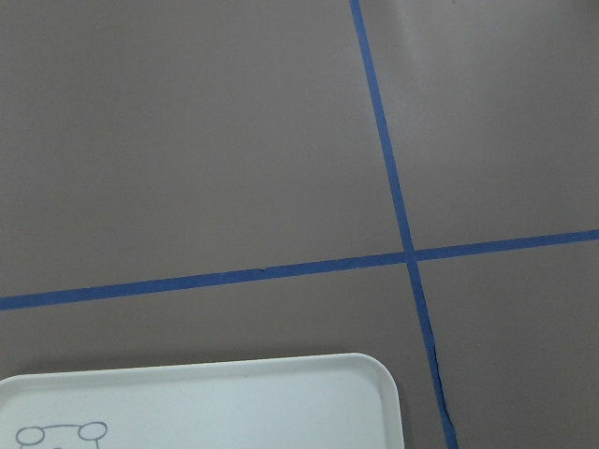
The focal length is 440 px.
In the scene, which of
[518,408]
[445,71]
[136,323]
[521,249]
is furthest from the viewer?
[445,71]

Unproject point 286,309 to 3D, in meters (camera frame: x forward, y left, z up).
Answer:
(0.359, 0.011, -0.068)

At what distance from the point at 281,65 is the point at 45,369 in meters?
0.331

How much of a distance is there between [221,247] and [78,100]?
0.600 ft

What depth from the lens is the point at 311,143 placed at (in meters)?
0.407

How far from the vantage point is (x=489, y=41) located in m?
0.481

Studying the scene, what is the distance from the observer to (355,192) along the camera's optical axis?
0.400 metres

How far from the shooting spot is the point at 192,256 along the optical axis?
0.359 meters

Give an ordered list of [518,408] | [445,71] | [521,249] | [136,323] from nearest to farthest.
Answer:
[136,323], [518,408], [521,249], [445,71]

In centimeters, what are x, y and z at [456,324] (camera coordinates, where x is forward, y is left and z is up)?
(37.9, -13.6, -8.5)

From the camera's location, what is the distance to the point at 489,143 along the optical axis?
1.446ft

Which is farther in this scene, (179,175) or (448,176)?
(448,176)

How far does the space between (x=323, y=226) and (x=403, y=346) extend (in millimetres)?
122

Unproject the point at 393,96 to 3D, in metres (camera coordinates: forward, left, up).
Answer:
(0.438, -0.094, 0.131)

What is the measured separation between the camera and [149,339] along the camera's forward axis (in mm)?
335

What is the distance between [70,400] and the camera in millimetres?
313

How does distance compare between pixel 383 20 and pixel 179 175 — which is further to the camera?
pixel 383 20

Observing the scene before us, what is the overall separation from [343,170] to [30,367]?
0.297 metres

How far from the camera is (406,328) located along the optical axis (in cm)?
37.1

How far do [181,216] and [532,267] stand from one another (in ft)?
1.063

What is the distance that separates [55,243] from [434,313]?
31.9 centimetres

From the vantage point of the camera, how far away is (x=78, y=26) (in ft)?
1.321

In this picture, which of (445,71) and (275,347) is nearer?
(275,347)
